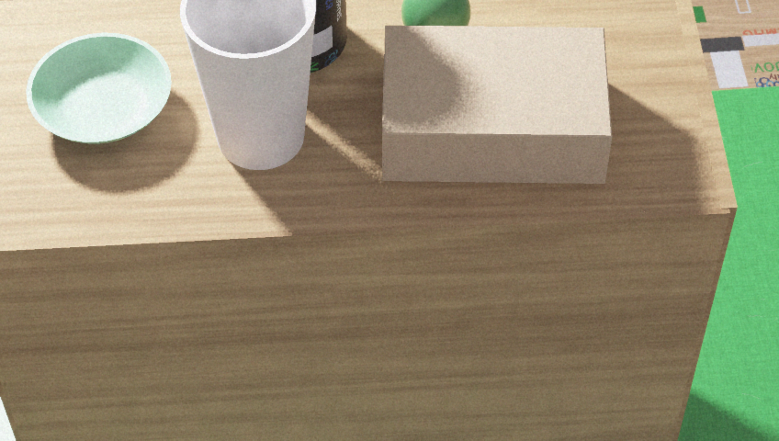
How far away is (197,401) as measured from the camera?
1.136 meters

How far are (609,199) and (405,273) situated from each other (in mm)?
127

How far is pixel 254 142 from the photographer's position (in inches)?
39.39

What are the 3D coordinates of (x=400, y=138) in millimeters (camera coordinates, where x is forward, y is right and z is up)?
(987, 6, 46)

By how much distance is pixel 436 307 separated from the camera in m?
1.065

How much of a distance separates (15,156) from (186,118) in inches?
4.07

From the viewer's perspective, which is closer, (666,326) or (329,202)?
(329,202)

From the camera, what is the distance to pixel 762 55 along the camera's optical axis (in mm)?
2794

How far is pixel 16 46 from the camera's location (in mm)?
1084

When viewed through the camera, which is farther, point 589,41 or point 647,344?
point 647,344

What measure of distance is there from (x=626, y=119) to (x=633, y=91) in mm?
23

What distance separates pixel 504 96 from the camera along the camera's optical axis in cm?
100.0

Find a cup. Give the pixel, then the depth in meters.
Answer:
(254, 84), 0.951 meters

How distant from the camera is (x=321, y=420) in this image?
45.88 inches

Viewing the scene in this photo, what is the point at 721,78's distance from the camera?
2.765m

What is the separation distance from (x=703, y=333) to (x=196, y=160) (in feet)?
1.120

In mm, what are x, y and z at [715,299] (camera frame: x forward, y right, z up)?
(1515, 282, -69)
